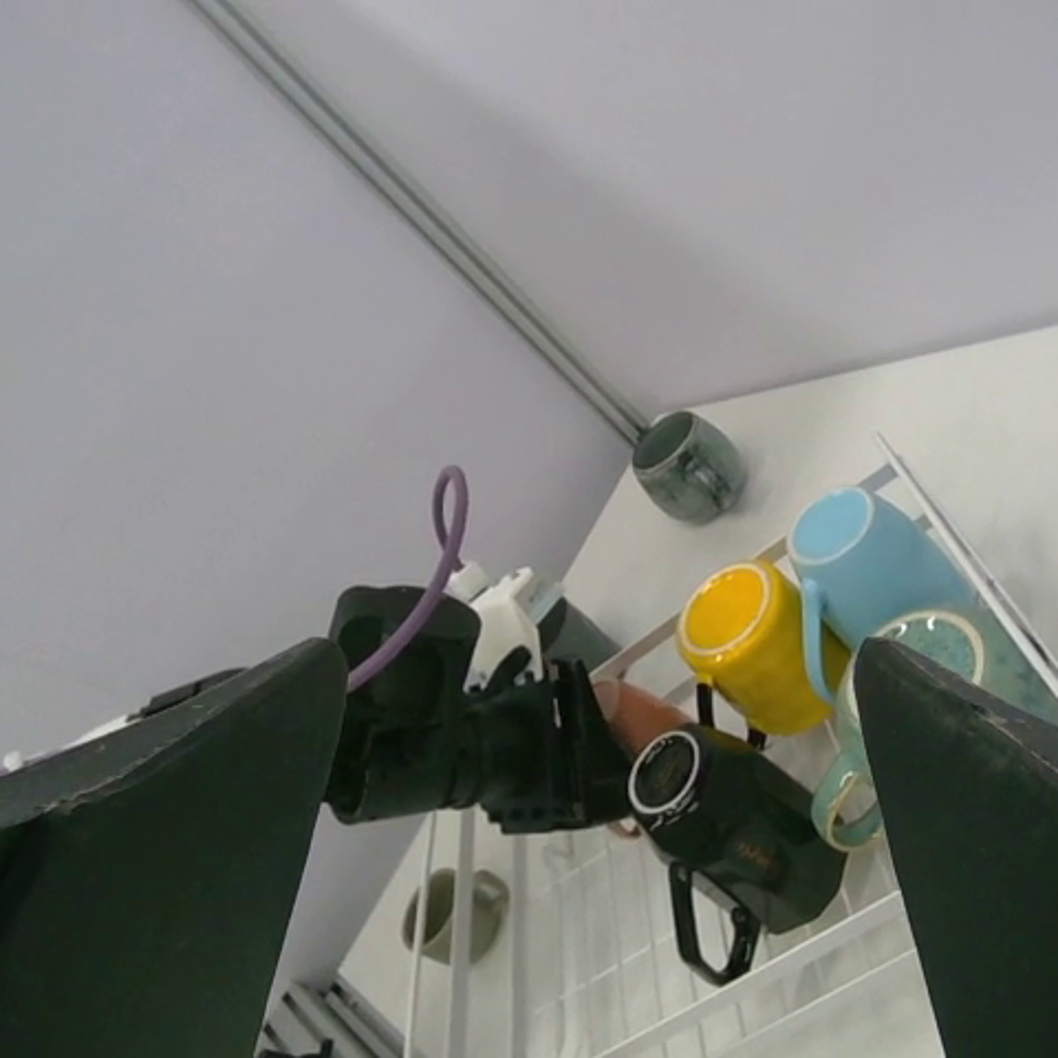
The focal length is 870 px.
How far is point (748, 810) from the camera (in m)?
0.43
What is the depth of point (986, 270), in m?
0.69
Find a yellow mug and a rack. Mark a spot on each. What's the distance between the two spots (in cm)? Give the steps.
Yellow mug: at (739, 627), depth ≈ 51.9 cm
Rack: at (591, 981), depth ≈ 58.9 cm
Gap in the image plane ≈ 26.7 cm
Depth gap = 58.9 - 51.9 = 7.0 cm
Straight-line distance = sqrt(gap in the image plane^2 + depth gap^2) = sqrt(26.7^2 + 7.0^2) = 27.6 cm
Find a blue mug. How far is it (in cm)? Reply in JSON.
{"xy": [867, 567], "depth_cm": 47.4}
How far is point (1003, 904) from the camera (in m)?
0.10
